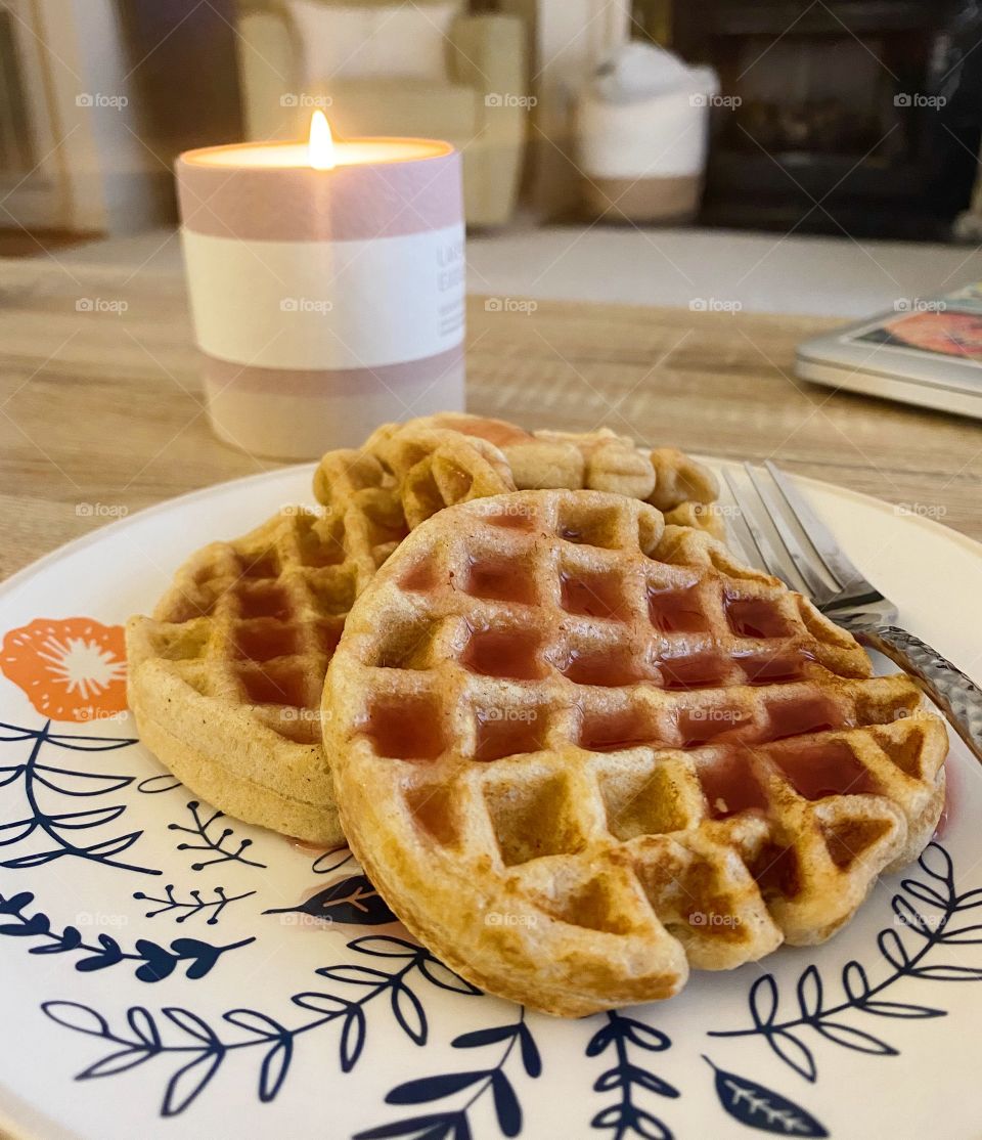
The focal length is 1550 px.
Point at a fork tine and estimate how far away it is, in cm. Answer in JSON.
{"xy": [793, 543], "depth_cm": 37.7}
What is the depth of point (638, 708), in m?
0.30
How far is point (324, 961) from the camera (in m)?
0.28
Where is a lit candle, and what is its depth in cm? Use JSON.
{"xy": [323, 286], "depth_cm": 41.2}
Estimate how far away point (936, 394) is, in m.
0.48
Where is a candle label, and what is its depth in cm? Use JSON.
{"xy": [328, 298], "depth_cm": 41.4}
